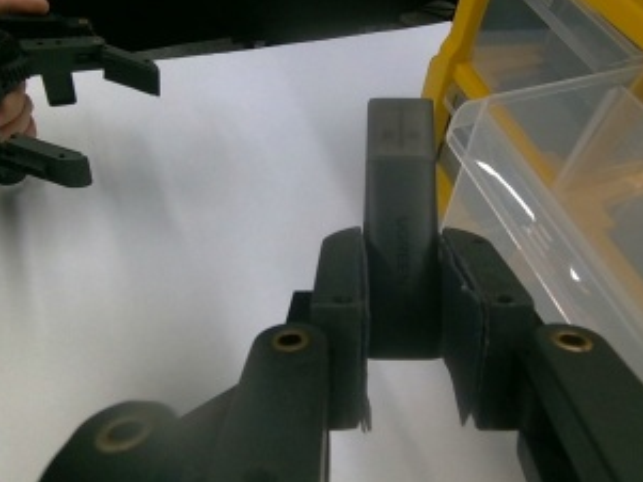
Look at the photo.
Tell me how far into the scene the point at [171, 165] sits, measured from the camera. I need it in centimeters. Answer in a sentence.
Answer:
The depth is 40.4 centimetres.
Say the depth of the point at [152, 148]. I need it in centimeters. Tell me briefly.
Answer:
About 41.4 centimetres.
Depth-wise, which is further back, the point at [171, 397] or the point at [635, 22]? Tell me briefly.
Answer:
The point at [171, 397], by depth.
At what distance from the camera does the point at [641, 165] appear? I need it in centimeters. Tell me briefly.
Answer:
Estimated at 19.4 centimetres.
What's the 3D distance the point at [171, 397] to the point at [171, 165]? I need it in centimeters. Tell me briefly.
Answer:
Around 19.7 centimetres, point to point.
